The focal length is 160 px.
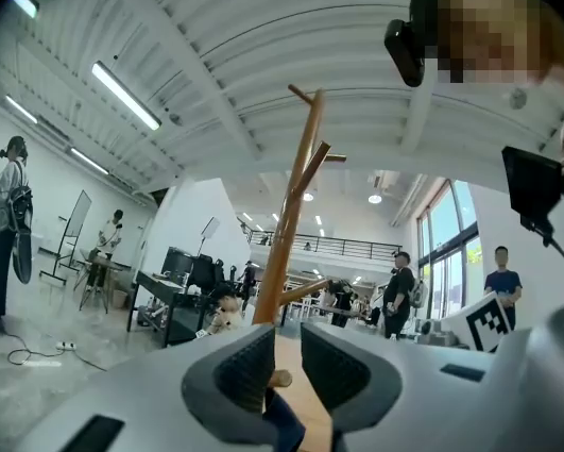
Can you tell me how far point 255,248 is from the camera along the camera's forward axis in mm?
6814

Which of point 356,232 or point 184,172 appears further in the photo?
point 356,232

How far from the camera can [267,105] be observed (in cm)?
164.1

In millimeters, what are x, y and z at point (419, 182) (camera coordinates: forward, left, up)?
(4241, -4450, 1537)

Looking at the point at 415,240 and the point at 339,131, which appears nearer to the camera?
the point at 339,131

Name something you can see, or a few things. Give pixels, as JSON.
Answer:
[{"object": "wooden peg", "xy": [280, 378]}]

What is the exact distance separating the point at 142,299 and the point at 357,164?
3.835m

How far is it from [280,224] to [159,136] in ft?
11.127

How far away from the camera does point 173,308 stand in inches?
50.98

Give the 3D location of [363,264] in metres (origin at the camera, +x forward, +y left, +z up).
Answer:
(6.163, -3.455, -1.574)

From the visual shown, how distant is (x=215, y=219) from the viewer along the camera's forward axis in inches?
116.78

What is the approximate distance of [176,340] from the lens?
1265mm

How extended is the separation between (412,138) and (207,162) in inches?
120.58

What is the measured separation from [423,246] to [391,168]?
5357 millimetres

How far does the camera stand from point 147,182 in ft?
12.214

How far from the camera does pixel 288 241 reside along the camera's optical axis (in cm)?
23.2

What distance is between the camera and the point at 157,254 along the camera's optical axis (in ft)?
8.320

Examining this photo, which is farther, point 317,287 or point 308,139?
point 308,139
